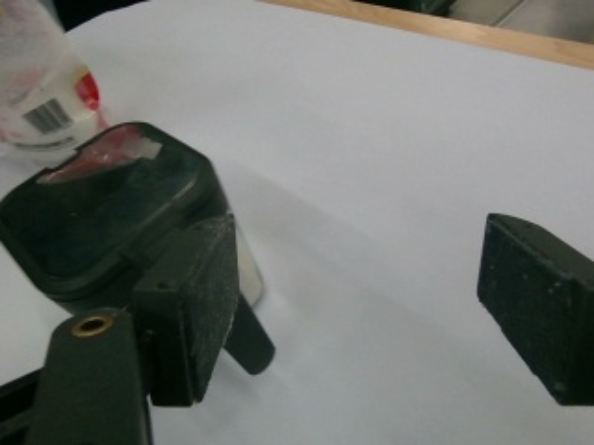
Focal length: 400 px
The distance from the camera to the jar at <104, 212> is 15.2 cm.
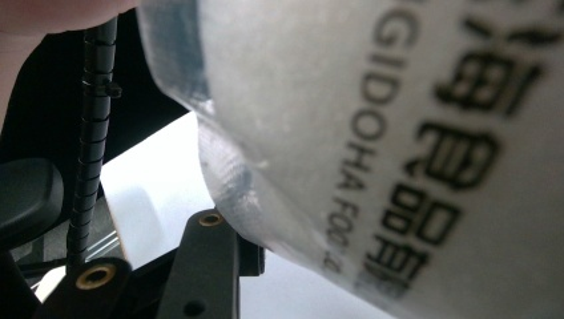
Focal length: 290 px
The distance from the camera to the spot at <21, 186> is 21.1 cm.
